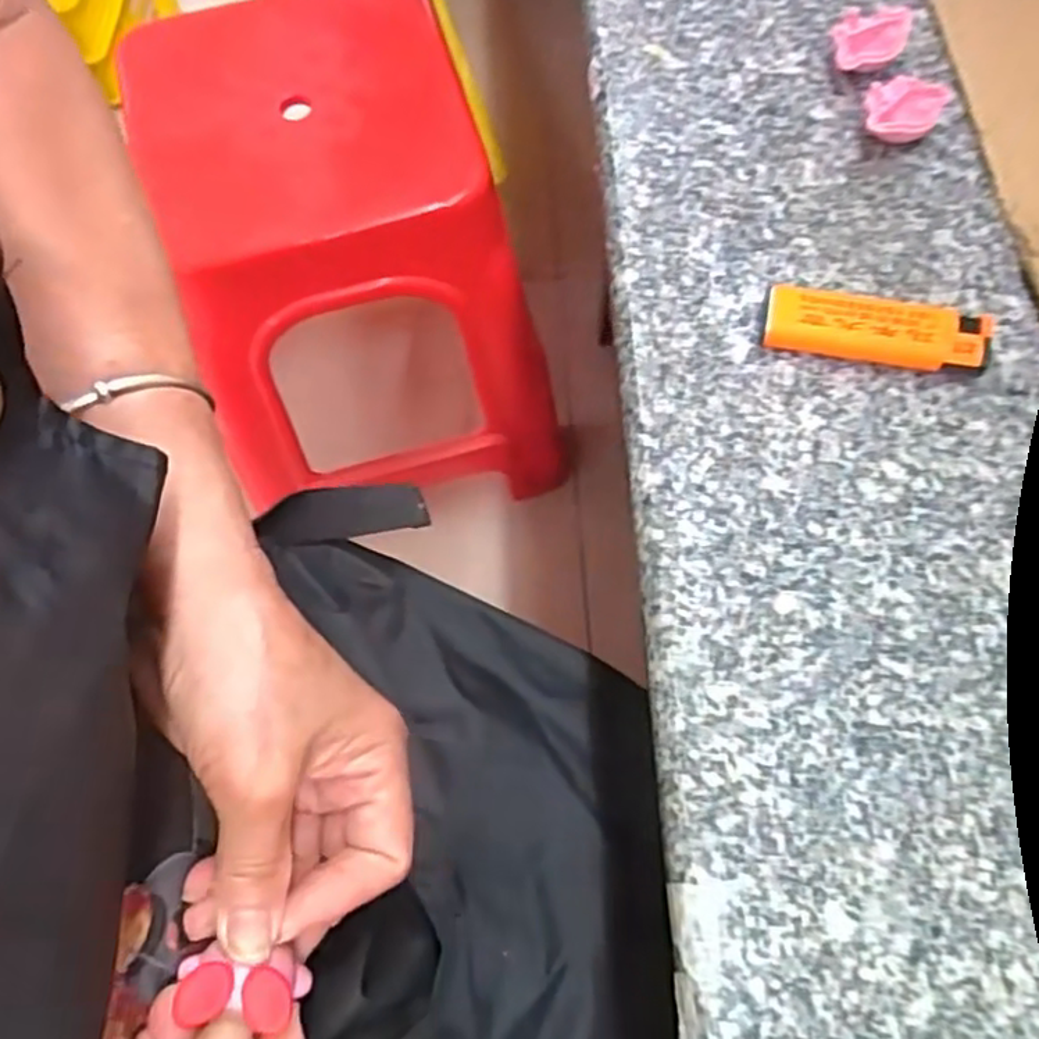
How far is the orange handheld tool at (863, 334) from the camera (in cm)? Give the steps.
Edge pixels: (766, 315), (988, 347)
Physical size across the line of sight ≈ 8.2 cm
Size in the image = √((988 − 766)² + (347 − 315)²) = 224 px
Focal length ≈ 860 px
Depth = focal length × physical size / size in the image = 860 × 8.2 / 224 = 31.5 cm
